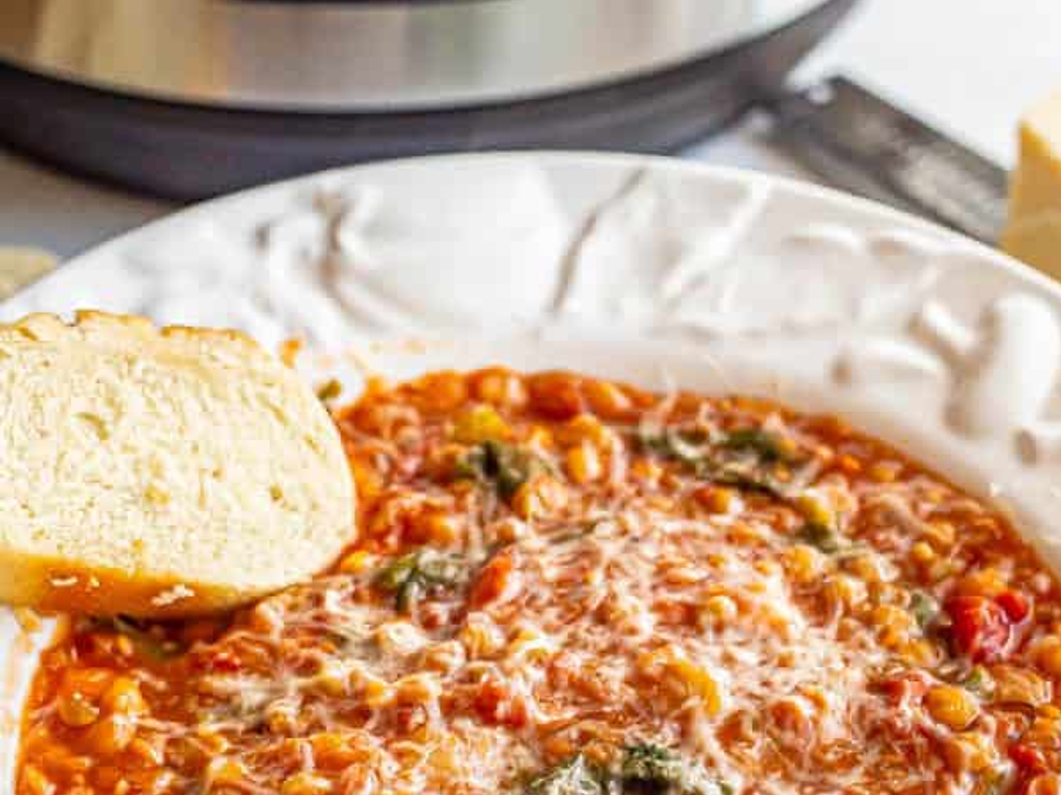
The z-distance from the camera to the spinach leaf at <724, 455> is 66.4 cm.
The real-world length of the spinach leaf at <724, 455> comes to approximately 2.9 cm.
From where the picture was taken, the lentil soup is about 57.9 cm away.
